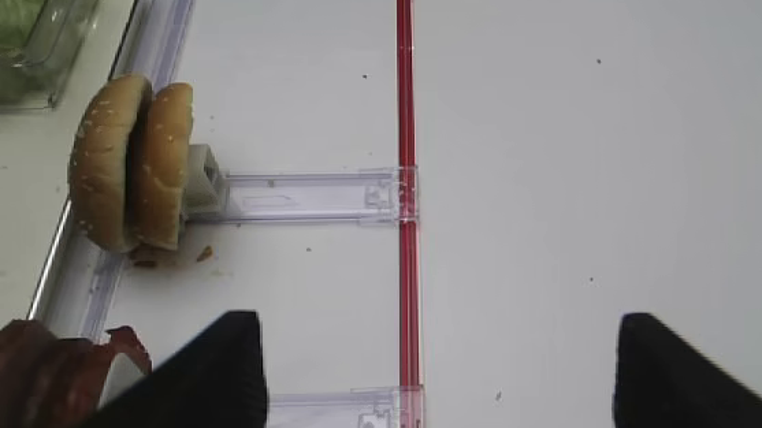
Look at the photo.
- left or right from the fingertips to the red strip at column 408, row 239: Left
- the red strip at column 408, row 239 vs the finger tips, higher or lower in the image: Higher
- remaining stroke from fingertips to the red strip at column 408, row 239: 0.249m
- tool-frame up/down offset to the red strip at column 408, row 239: Down 0.102m
